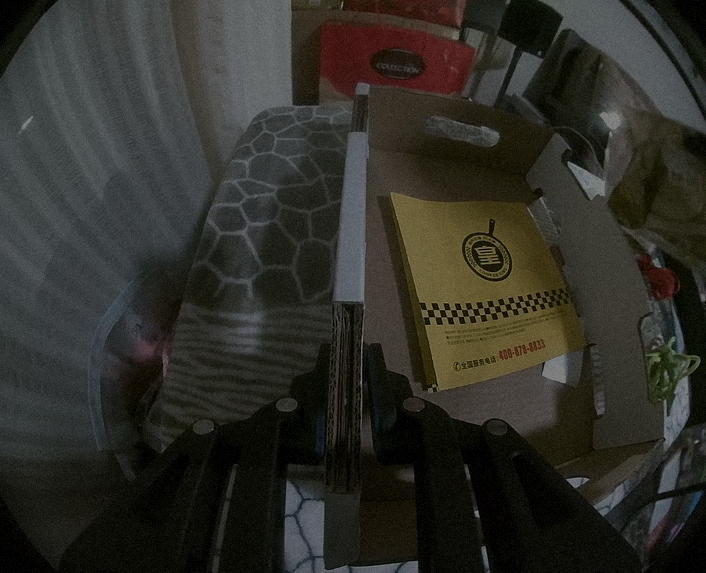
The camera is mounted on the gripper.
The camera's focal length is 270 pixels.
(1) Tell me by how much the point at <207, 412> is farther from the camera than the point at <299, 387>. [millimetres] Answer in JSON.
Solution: {"result_mm": 29}
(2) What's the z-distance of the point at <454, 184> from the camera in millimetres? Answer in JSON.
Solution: {"result_mm": 197}
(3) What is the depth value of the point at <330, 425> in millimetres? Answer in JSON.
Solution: {"result_mm": 70}
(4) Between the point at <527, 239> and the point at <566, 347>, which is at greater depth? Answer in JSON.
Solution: {"result": "point at <527, 239>"}
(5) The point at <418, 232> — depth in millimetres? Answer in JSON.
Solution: {"result_mm": 163}
